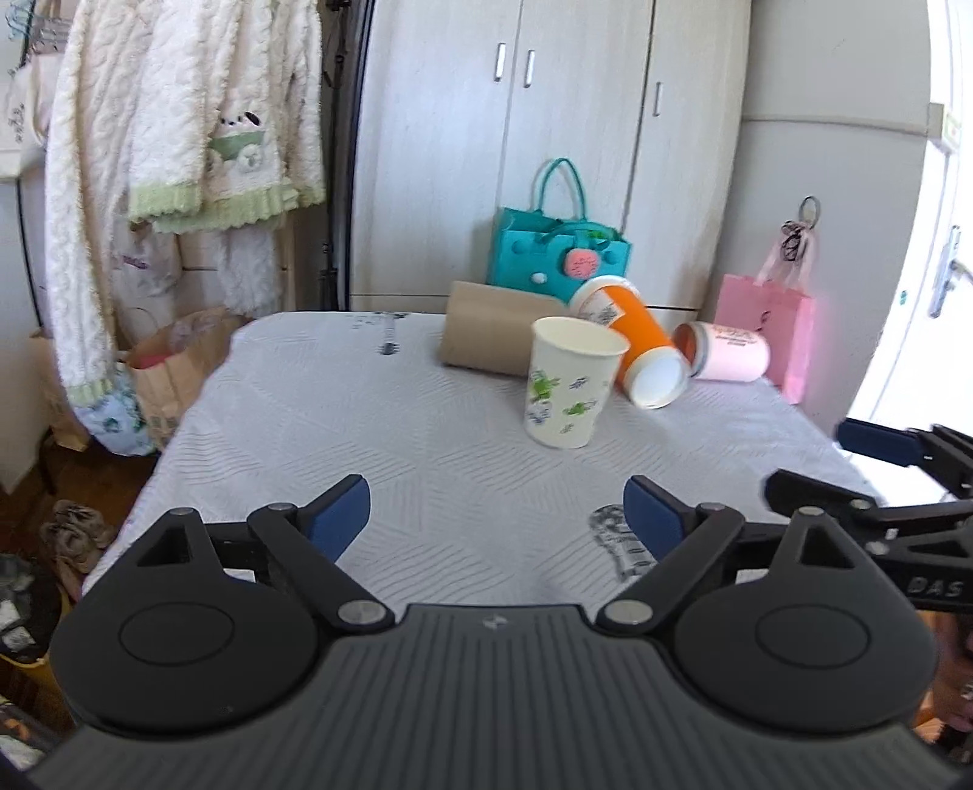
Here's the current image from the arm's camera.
### What would you say the width of the white paper cup at pixel <576, 358> is?
A: 8.1 cm B: 11.7 cm C: 4.0 cm D: 5.7 cm
D

### Guess the length of the white paper cup at pixel <576, 358>.
A: 9.5 cm B: 14.0 cm
A

### Which one is farther, camera-wise: the wardrobe at pixel <474, 92> or the white paper cup at pixel <576, 358>?
A: the white paper cup B: the wardrobe
B

